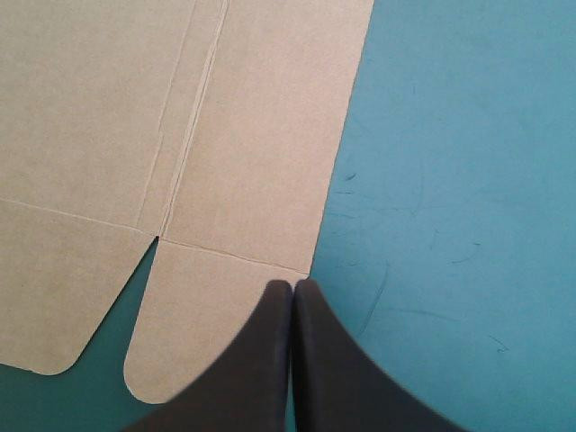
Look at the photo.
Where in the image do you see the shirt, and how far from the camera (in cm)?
shirt not found
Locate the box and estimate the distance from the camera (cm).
<109, 108>, 29.6 cm
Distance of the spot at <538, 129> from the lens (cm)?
28.8 cm
